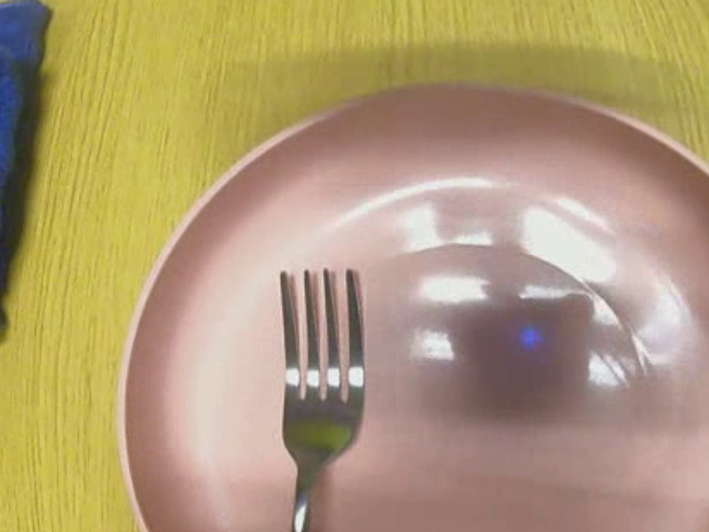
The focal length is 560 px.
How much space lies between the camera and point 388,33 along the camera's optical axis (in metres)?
0.185

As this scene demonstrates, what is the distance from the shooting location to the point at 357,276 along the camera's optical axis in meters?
0.165

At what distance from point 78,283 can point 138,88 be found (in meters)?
0.093

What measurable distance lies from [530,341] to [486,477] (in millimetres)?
46

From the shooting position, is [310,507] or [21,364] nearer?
[310,507]

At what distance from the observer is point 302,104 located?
187 mm

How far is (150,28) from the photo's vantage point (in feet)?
0.692

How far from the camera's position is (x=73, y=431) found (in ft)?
0.619

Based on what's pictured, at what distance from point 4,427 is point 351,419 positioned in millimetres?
156

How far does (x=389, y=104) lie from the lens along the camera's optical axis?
0.491ft

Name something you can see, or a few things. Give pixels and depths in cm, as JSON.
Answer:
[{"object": "plate", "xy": [672, 248], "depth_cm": 14.1}, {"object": "fork", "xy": [320, 377], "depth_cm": 16.3}]

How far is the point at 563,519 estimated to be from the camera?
140 mm

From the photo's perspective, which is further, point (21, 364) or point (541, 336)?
point (21, 364)

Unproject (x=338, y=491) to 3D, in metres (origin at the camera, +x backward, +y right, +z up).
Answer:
(-0.157, -0.004, -0.077)

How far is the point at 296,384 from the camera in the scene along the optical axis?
6.44 inches

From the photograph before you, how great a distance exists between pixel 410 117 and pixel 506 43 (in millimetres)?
59

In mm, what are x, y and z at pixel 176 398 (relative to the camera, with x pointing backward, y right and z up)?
(-163, -55, -46)
